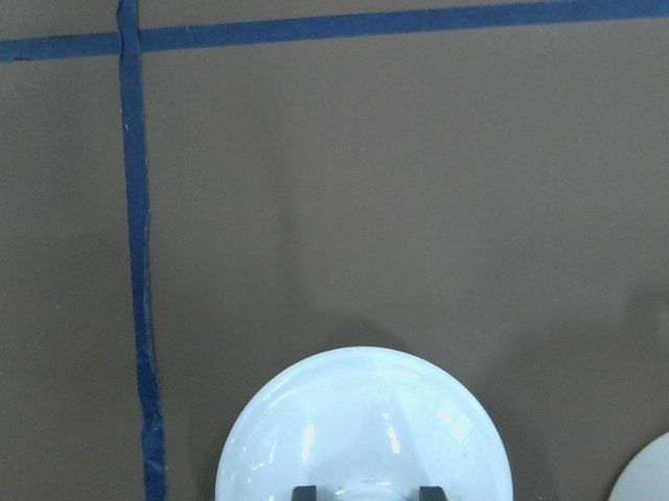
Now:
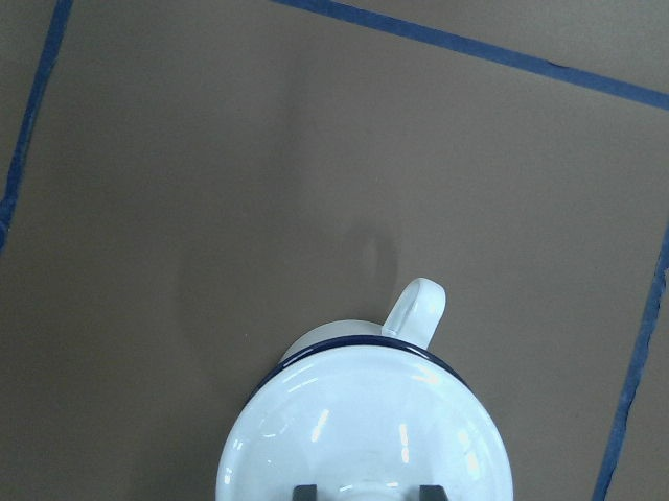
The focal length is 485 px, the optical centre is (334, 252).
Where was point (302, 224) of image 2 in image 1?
[556, 314]
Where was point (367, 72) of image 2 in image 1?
[568, 84]
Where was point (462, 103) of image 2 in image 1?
out of view
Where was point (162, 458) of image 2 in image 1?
out of view
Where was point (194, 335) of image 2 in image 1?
out of view
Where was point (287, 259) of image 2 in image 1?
[553, 367]
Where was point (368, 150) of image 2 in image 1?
[607, 185]
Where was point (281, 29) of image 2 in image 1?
[436, 67]
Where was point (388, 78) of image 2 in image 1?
[598, 83]
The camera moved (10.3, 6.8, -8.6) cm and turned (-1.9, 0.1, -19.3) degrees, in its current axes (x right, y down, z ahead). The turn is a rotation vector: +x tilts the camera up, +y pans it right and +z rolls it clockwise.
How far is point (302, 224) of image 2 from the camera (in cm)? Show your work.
Same point in image 1: (556, 314)
Lens distortion: small
Corrected for the turn = (556, 314) rotated by (1.9, -0.1, 19.3) degrees = (524, 367)
Parallax in x = 524 - 302 = 222 px
Pixels from centre = 524 - 334 = 190 px
Depth = (focal length · move right - pixels from centre · move ahead) / parallax = (485 · 10.3 - 190 · (-8.6)) / 222 = (4995.5 - (-1634)) / 222 = 6629.5 / 222 = 29.9 cm
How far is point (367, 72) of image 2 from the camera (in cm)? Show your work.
Same point in image 1: (568, 84)
Lens distortion: small
Corrected for the turn = (568, 84) rotated by (1.9, -0.1, 19.3) degrees = (615, 154)
Parallax in x = 615 - 367 = 248 px
Pixels from centre = 615 - 334 = 281 px
Depth = (focal length · move right - pixels from centre · move ahead) / parallax = (485 · 10.3 - 281 · (-8.6)) / 248 = (4995.5 - (-2416.6)) / 248 = 7412.1 / 248 = 29.9 cm
